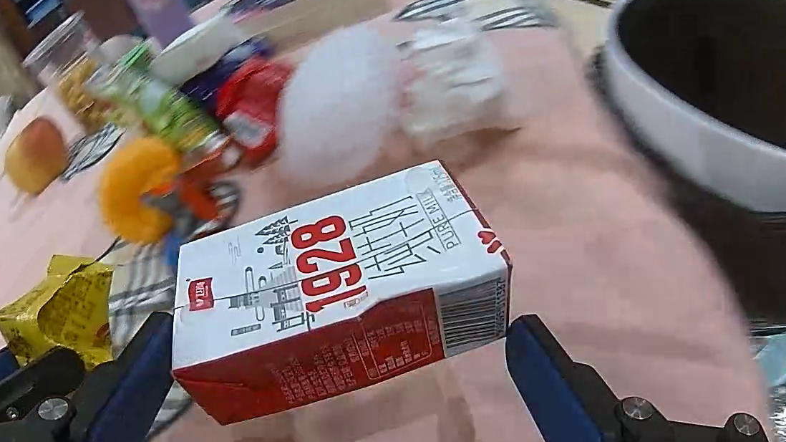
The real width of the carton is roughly 5 cm.
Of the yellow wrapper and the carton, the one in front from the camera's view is the carton.
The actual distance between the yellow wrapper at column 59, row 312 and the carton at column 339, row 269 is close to 13 cm.
